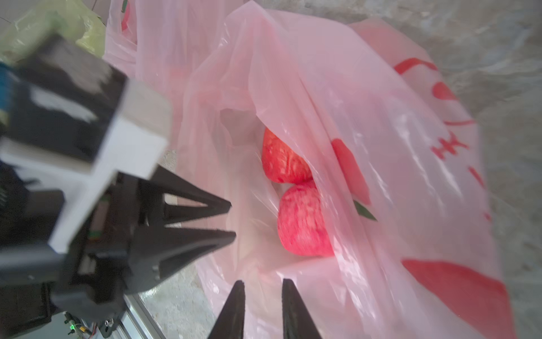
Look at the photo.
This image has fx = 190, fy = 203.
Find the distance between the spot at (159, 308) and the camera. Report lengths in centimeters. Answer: 32.2 cm
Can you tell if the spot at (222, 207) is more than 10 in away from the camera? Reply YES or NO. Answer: NO
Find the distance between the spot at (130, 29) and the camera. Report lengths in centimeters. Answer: 27.8 cm
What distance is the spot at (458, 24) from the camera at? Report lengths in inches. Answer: 8.0 in
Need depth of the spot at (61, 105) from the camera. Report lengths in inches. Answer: 2.9 in
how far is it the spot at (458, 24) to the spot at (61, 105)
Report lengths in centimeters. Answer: 33.8 cm
